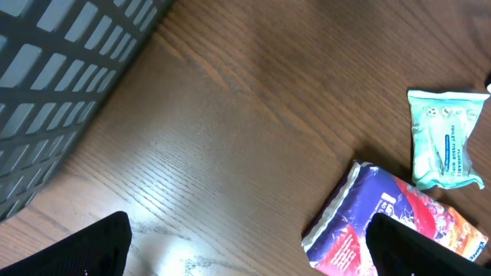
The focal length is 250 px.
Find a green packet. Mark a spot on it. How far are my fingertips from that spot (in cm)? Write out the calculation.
Where the fingertips would meet: pixel (245, 226), depth: about 9.5 cm
Green packet: pixel (446, 112), depth: about 29.2 cm
Ahead = object depth - fingertip depth = 29.2 - 9.5 = 19.7 cm
Right of the fingertips: about 23.6 cm
Down from the fingertips: about -6.5 cm
Total distance = sqrt(ahead^2 + right^2 + down^2) = sqrt(19.7^2 + 23.6^2 + (-6.5)^2) = 31.4 cm
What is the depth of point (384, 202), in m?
0.268
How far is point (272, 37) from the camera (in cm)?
29.8
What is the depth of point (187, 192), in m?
0.307
